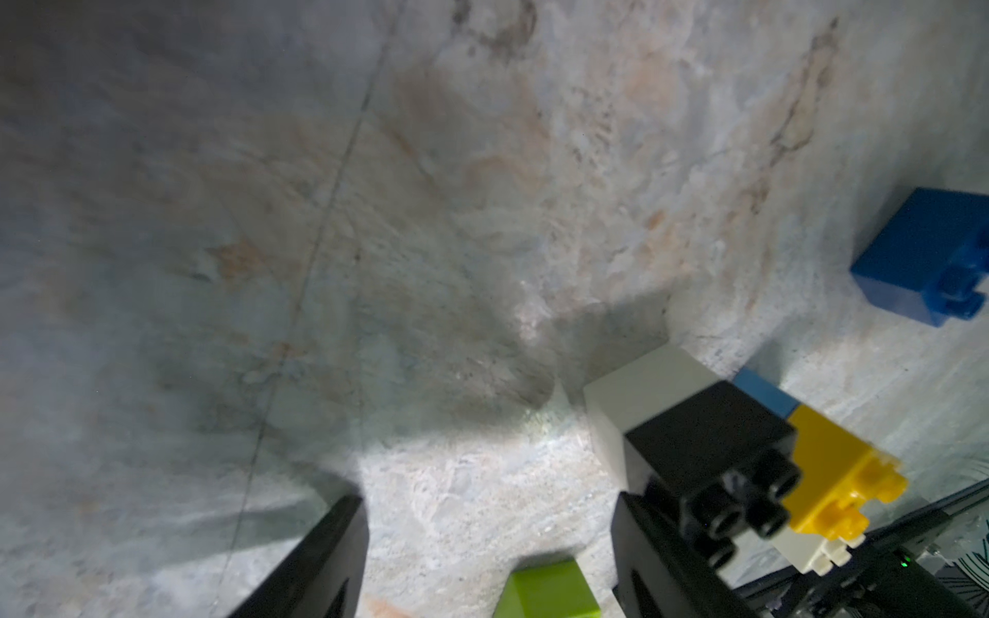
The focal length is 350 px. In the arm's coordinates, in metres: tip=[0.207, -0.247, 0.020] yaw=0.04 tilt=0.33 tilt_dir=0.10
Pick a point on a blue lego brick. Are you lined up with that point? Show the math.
Blue lego brick: at (894, 267)
Going straight down, the gripper lands at: (475, 475)
Offset right in the picture ≈ 0.142 m
Offset up in the picture ≈ 0.050 m
Picture right, in the arm's axes = (cos(yaw), sin(yaw)) = (cos(0.04), sin(0.04)) = (0.999, 0.040)
Picture up, in the arm's axes = (-sin(yaw), cos(yaw)) = (-0.040, 0.999)
Move = offset right × picture right + offset up × picture up = 0.142 × (0.999, 0.040) + 0.050 × (-0.040, 0.999) = (0.140, 0.056) m
New position = tip + move = (0.207, -0.247) + (0.140, 0.056) = (0.347, -0.191) m
Length of the move = √(0.140² + 0.056²) = 0.151 m
Lined up (within 0.02 m)? 0.151 ≥ 0.02, so no
